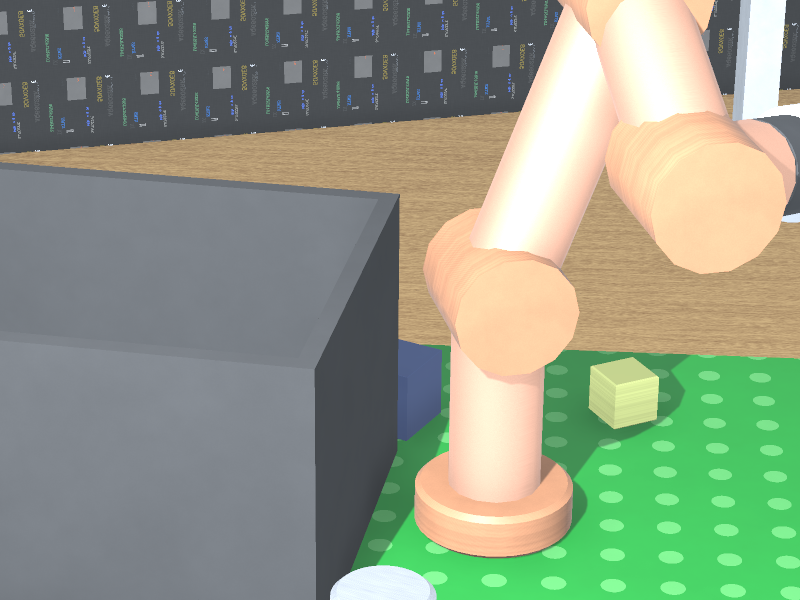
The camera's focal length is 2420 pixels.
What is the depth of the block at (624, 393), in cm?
199.3
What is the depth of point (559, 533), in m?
1.780
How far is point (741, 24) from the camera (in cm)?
491.4
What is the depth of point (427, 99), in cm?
518.7
